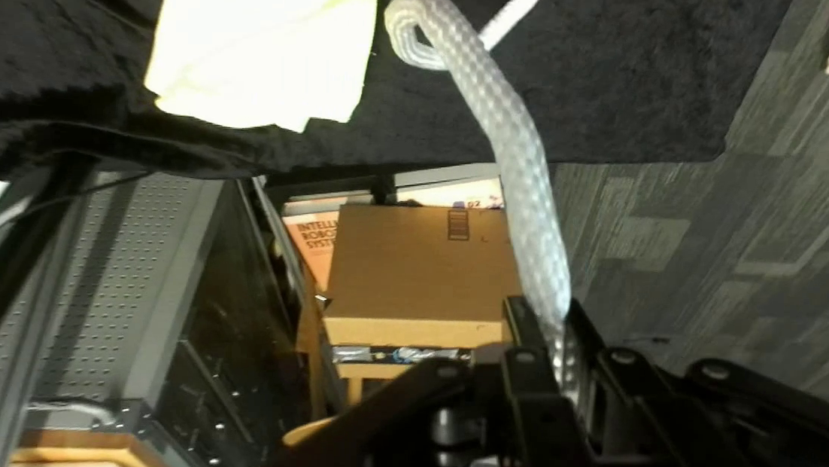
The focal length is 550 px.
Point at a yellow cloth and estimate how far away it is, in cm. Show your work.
Pixel: (262, 45)
Edge pixels: (150, 58), (367, 58)
Span in the image = 367 - 150 = 217 px
Actual span: about 17.1 cm
Depth = focal length * actual span / span in the image = 550 * 17.1 / 217 = 43.3 cm
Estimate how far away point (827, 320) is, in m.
2.75
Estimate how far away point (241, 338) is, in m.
1.64
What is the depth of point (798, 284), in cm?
252.7
